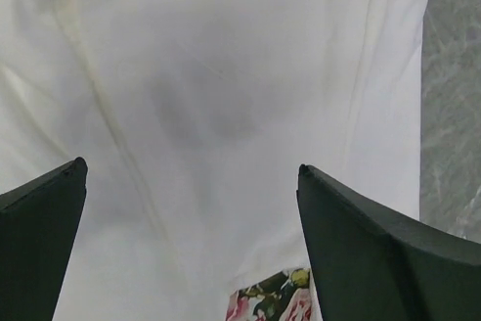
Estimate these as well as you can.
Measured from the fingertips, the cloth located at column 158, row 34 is 97 mm away.
